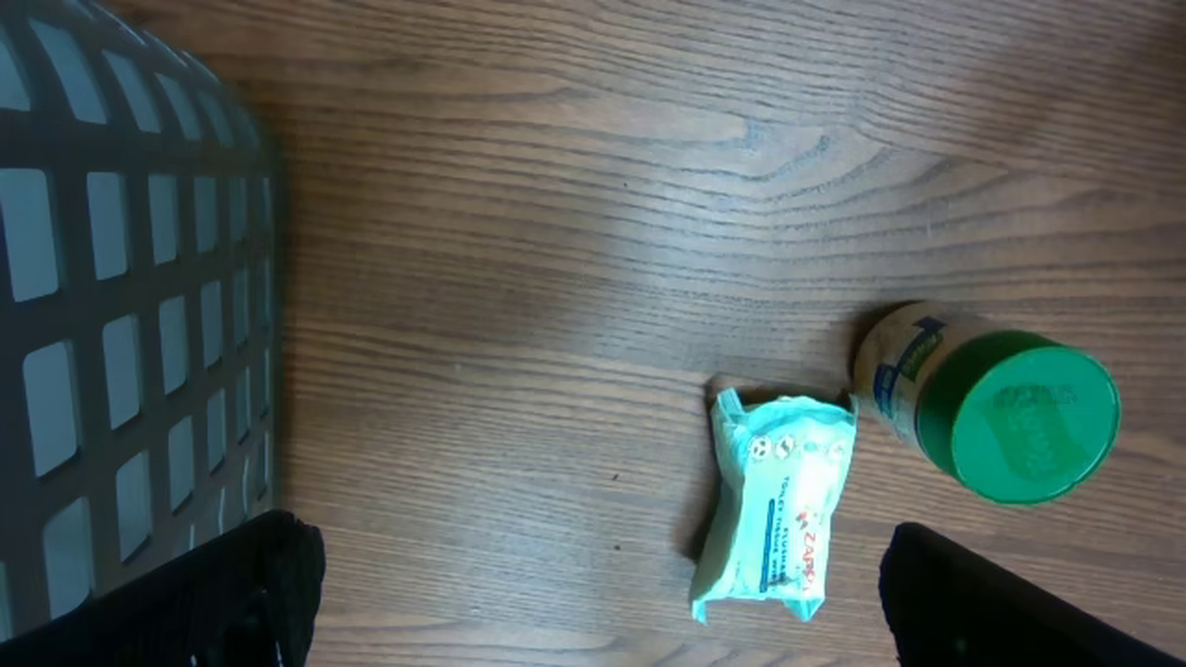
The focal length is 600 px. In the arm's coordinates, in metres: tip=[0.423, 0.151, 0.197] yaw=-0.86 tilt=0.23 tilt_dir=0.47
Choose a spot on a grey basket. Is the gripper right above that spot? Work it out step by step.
Grey basket: pixel (138, 154)
Spot straight below the gripper: (570, 309)
Error right in the image: about -0.107 m
Error up in the image: about 0.063 m
Image right, in the arm's axes = (cos(yaw), sin(yaw)) = (cos(-0.86), sin(-0.86)) = (0.652, -0.758)
Image up, in the arm's axes = (-sin(yaw), cos(yaw)) = (0.758, 0.652)
Move = error right * image right + error up * image up = -0.107 * (0.652, -0.758) + 0.063 * (0.758, 0.652) = (-0.022, 0.122) m
New position = tip + move = (0.423, 0.151) + (-0.022, 0.122) = (0.401, 0.273) m
Distance to move = sqrt((-0.022)^2 + 0.122^2) = 0.124 m
Lined up (within 0.02 m)? 0.124 >= 0.02, so no
